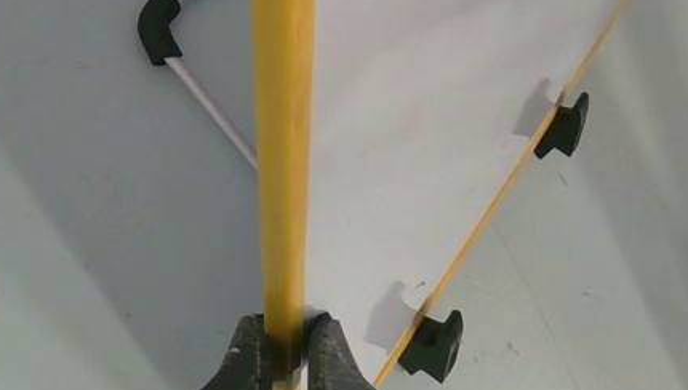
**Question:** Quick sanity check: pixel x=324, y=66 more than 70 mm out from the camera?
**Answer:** Yes

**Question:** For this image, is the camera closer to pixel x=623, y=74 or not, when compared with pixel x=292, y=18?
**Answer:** No

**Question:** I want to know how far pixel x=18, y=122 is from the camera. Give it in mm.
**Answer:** The depth is 205 mm.

